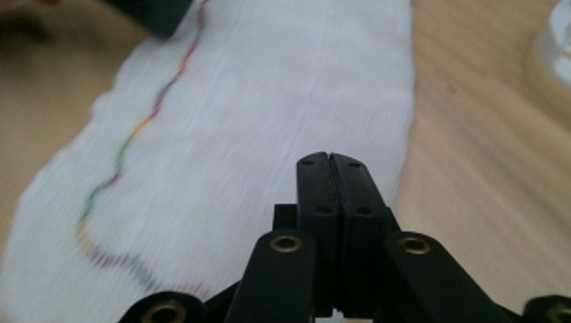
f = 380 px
Which lies at the greater depth: the point at <59, 126> or the point at <375, 232>? Answer: point at <59, 126>
The point at <347, 240> is less than 3 cm from camera, true? Write 1 for yes and 0 for no. Answer: 0
Depth-wise, the point at <123, 285> or the point at <88, 152>: which comes first? Answer: point at <123, 285>
More than 30 cm between the camera and the point at <437, 208>? Write 1 for yes and 0 for no. Answer: 0
Measure the straight-line distance from the point at <59, 126> to the point at <88, 152>. Answer in centimeters. Answer: 2.4
depth of the point at <449, 128>
Answer in centimeters. Answer: 16.8
